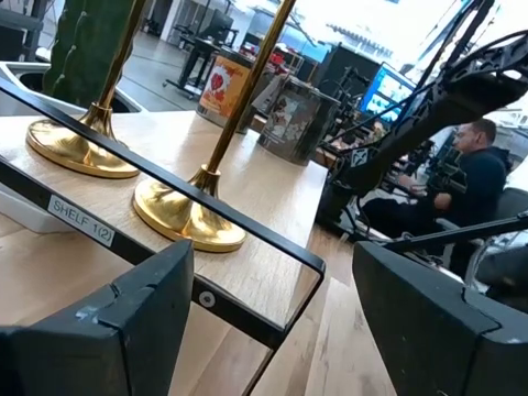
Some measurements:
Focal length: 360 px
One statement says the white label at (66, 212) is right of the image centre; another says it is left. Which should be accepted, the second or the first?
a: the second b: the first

a

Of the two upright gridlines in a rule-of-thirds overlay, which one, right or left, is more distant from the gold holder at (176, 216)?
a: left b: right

b

